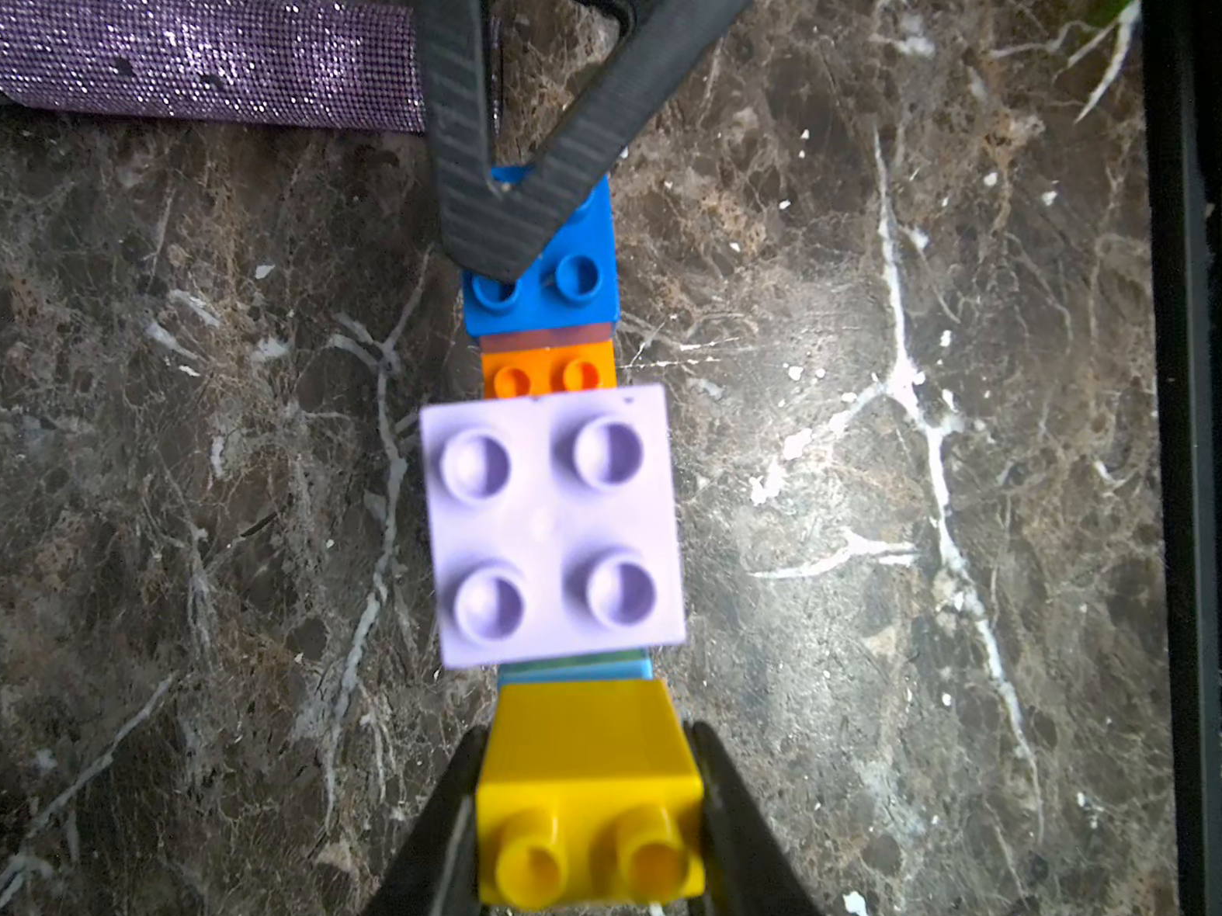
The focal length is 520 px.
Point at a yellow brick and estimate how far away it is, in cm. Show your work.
Location: (588, 787)
Edges: (476, 798), (702, 790)
Span in the image = sqrt((702 - 476)^2 + (798 - 790)^2) = 226 px
Actual span: about 3.1 cm
Distance from the camera = focal length * actual span / span in the image = 520 * 3.1 / 226 = 7.1 cm
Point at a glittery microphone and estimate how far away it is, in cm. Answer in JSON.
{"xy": [303, 63], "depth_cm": 18.5}
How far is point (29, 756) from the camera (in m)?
0.217
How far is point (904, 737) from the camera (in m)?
0.224
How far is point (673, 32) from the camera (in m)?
0.077
